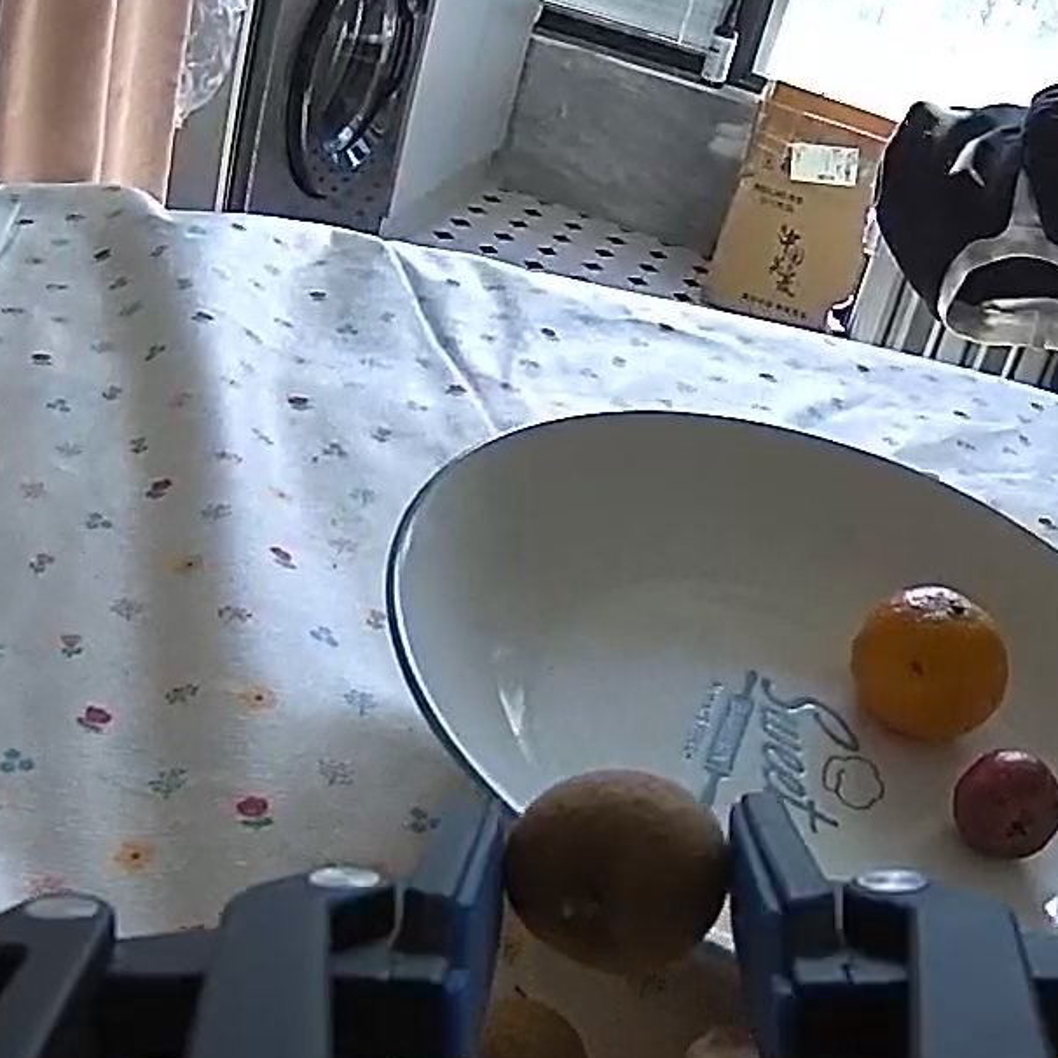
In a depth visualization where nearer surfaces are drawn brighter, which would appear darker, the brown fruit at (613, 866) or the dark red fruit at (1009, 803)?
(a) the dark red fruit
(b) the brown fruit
a

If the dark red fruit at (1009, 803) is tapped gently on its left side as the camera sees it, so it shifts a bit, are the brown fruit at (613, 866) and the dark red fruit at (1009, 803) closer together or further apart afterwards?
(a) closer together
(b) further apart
b

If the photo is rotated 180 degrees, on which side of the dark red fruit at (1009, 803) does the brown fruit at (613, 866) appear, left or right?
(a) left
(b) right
b

